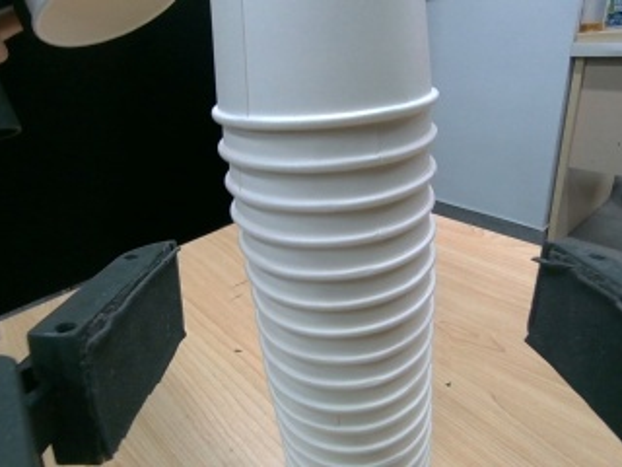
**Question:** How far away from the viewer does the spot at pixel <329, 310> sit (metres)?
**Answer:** Around 0.162 m.

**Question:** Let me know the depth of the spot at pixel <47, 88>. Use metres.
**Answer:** About 0.900 m.

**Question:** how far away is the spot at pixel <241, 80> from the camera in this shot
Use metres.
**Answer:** That's 0.134 m.

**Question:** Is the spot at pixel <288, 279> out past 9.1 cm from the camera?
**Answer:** Yes.

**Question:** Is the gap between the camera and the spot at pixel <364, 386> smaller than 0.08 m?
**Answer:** No.

